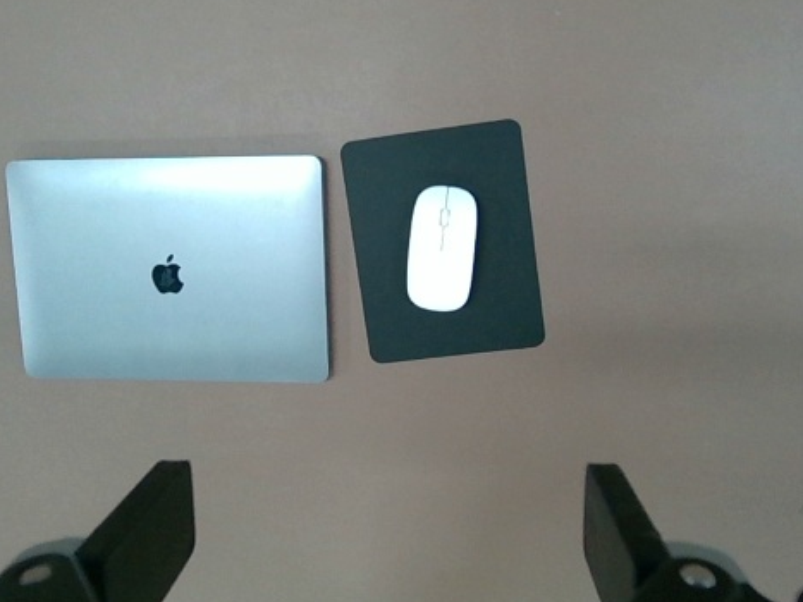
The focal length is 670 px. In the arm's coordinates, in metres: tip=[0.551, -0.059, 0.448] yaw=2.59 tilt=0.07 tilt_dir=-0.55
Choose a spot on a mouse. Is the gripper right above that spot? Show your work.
Mouse: pixel (444, 246)
Where the gripper would land: (453, 273)
Offset right in the picture ≈ -0.007 m
Offset up in the picture ≈ 0.024 m
Picture right, in the arm's axes = (cos(yaw), sin(yaw)) = (cos(2.59), sin(2.59)) = (-0.852, 0.524)
Picture up, in the arm's axes = (-sin(yaw), cos(yaw)) = (-0.524, -0.852)
Move = offset right × picture right + offset up × picture up = -0.007 × (-0.852, 0.524) + 0.024 × (-0.524, -0.852) = (-0.007, -0.024) m
Goal = tip + move = (0.551, -0.059) + (-0.007, -0.024) = (0.544, -0.083) m
Distance to move = √((-0.007)² + (-0.024)²) = 0.025 m
Lined up (within 0.02 m)? 0.025 ≥ 0.02, so no
